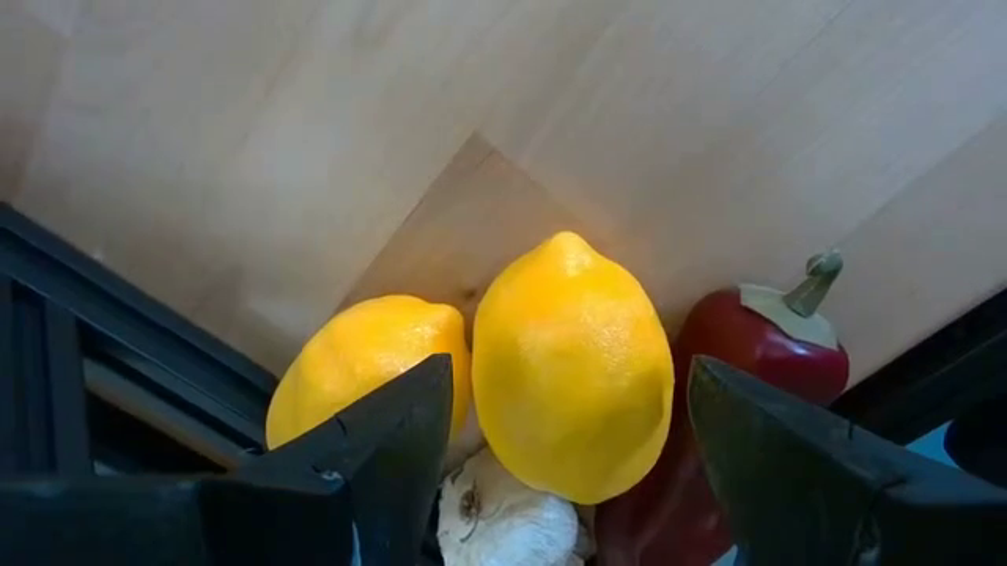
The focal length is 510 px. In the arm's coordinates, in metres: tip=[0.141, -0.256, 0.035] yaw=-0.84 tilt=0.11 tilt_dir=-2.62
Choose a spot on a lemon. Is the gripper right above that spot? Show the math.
Lemon: at (573, 365)
Where the gripper would land: (553, 355)
Offset right in the picture ≈ 0.005 m
Offset up in the picture ≈ -0.002 m
Picture right, in the arm's axes = (cos(yaw), sin(yaw)) = (cos(-0.84), sin(-0.84)) = (0.667, -0.745)
Picture up, in the arm's axes = (-sin(yaw), cos(yaw)) = (0.745, 0.667)
Move = offset right · picture right + offset up · picture up = 0.005 · (0.667, -0.745) + (-0.002) · (0.745, 0.667) = (0.002, -0.005) m
Goal = tip + move = (0.141, -0.256) + (0.002, -0.005) = (0.143, -0.261) m
Distance to move = √(0.002² + (-0.005)²) = 0.005 m
Lined up (within 0.02 m)? 0.005 < 0.02, so yes
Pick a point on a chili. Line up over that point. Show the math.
Chili: at (759, 349)
Where the gripper would land: (553, 355)
Offset right in the picture ≈ 0.051 m
Offset up in the picture ≈ -0.003 m
Picture right, in the arm's axes = (cos(yaw), sin(yaw)) = (cos(-0.84), sin(-0.84)) = (0.667, -0.745)
Picture up, in the arm's axes = (-sin(yaw), cos(yaw)) = (0.745, 0.667)
Move = offset right · picture right + offset up · picture up = 0.051 · (0.667, -0.745) + (-0.003) · (0.745, 0.667) = (0.032, -0.040) m
Goal = tip + move = (0.141, -0.256) + (0.032, -0.040) = (0.173, -0.296) m
Distance to move = √(0.032² + (-0.040)²) = 0.051 m
Lined up already (within 0.02 m)? 0.051 ≥ 0.02, so no
